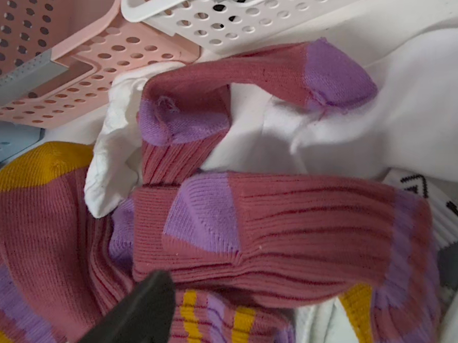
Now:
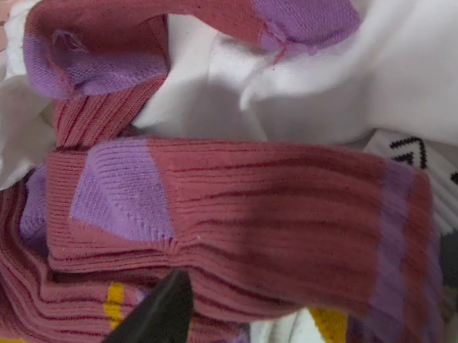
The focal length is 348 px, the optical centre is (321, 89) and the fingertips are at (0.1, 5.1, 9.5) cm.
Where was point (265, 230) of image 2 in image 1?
[312, 235]
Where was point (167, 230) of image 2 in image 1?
[235, 243]
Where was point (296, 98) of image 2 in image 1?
[330, 145]
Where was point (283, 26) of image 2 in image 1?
[323, 94]
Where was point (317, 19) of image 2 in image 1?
[348, 90]
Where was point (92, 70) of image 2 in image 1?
[183, 125]
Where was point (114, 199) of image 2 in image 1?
[200, 218]
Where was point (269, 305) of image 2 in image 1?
[314, 288]
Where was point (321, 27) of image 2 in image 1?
[350, 95]
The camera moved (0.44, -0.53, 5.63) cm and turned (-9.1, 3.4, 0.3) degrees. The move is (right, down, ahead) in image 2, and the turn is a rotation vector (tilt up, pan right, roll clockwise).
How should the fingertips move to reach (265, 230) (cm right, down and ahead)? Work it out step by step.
Same point in image 1: (312, 235)
Lens distortion: small
Corrected for the turn = (312, 235) rotated by (9.1, -3.4, -0.3) degrees = (293, 174)
Disparity in y = 174 - 230 = -56 px
Pixels from centre = 174 - 89 = 85 px
Depth = (focal length × move down - pixels from centre × move ahead) / disparity = (348 × (-0.53) - 85 × 5.63) / (-56) = (-184.44 - 478.55) / (-56) = -662.99 / (-56) = 11.8 cm
Right of the camera ≈ -1.9 cm
Down from the camera ≈ 4.5 cm
Offset = (right, down, depth) - fingertips = (-1.9, 4.5, 11.8) - (0.1, 5.1, 9.5) = (-2.0, -0.6, 2.3) cm
Between the fingers? no
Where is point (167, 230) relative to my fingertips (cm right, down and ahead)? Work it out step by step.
Same point in image 1: (235, 243)
Lens distortion: small
Corrected for the turn = (235, 243) rotated by (9.1, -3.4, -0.3) degrees = (219, 183)
Disparity in x = 219 - 167 = 52 px
Pixels from centre = 219 - 321 = -102 px
Depth = (focal length × move right - pixels from centre × move ahead) / disparity = (348 × 0.44 - (-102) × 5.63) / 52 = (153.12 - (-574.26)) / 52 = 727.38 / 52 = 14.0 cm
Right of the camera ≈ -6.2 cm
Down from the camera ≈ 5.3 cm
Offset = (right, down, depth) - fingertips = (-6.2, 5.3, 14.0) - (0.1, 5.1, 9.5) = (-6.3, 0.2, 4.5) cm
Between the fingers? no
